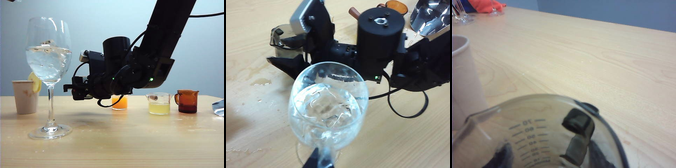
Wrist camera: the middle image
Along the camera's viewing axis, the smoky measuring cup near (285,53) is 316 mm out.
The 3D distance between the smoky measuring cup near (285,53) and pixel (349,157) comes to 210 mm.
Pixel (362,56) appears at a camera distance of 262 mm.
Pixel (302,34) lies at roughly 253 mm from the camera.
